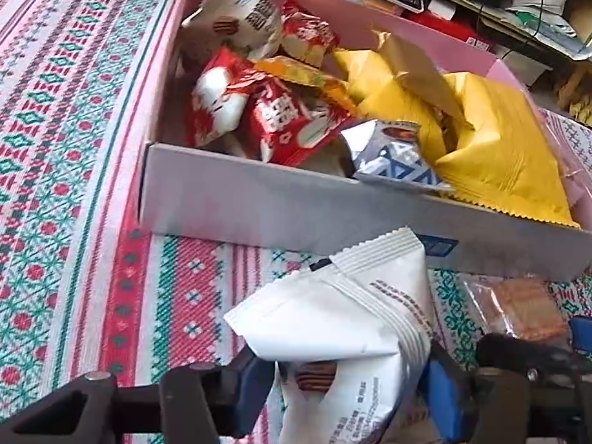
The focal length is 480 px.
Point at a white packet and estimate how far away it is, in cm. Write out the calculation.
Location: (361, 312)
Edges: (315, 271), (378, 439)
Span in pixels = sqrt((378 - 315)^2 + (439 - 271)^2) = 179 px
True span ≈ 5.3 cm
Distance = focal length * true span / span in pixels = 480 * 5.3 / 179 = 14.2 cm
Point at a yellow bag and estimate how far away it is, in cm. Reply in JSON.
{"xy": [501, 166], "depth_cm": 21.1}
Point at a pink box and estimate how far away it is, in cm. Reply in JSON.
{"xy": [193, 192], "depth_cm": 17.2}
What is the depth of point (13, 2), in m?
0.24
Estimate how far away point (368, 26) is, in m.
0.33
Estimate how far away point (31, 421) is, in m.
0.07
